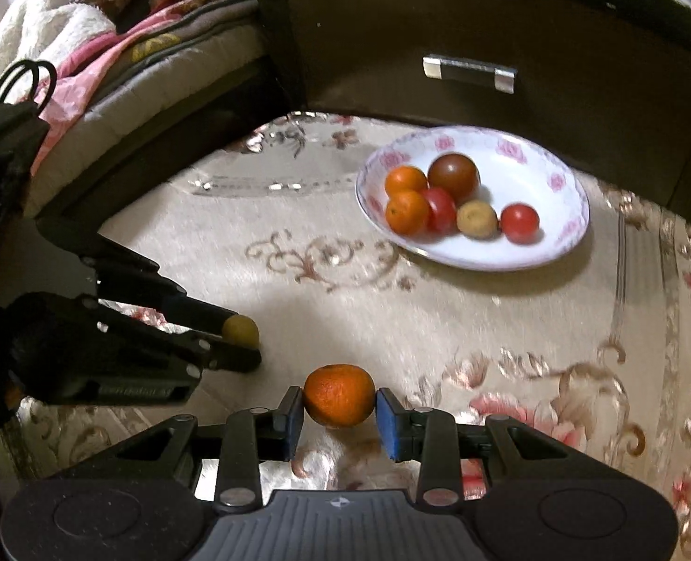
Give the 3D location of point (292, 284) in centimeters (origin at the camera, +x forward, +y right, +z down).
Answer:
(24.7, -3.8, 0.2)

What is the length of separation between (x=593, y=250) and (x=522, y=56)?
18.2 centimetres

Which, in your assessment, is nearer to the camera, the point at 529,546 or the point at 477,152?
the point at 529,546

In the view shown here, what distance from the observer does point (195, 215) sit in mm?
321

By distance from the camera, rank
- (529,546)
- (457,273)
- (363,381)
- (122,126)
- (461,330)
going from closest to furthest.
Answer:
(529,546) → (363,381) → (461,330) → (457,273) → (122,126)

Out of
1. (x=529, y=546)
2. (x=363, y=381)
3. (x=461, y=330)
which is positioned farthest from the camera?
(x=461, y=330)

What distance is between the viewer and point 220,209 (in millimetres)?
321

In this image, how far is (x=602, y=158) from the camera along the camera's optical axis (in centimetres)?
24.6

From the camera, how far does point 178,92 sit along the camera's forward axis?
0.336 meters

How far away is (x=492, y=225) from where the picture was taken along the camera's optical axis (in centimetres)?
22.2

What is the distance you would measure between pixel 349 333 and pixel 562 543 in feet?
0.599

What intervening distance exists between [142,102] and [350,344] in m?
0.343

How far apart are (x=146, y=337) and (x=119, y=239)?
9.87 inches

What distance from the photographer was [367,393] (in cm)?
13.2

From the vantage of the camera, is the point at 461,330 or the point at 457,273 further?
the point at 457,273

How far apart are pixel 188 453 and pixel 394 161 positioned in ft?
0.914

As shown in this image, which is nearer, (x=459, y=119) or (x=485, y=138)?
(x=485, y=138)

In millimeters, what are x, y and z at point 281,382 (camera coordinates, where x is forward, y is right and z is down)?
(198, -39, 61)

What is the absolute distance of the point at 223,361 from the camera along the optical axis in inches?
6.63

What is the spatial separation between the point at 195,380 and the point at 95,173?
12.08 inches

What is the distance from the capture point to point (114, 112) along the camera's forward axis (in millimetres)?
275

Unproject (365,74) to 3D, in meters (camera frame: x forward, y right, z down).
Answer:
(0.348, 0.023, -0.238)

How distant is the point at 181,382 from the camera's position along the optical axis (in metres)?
0.128
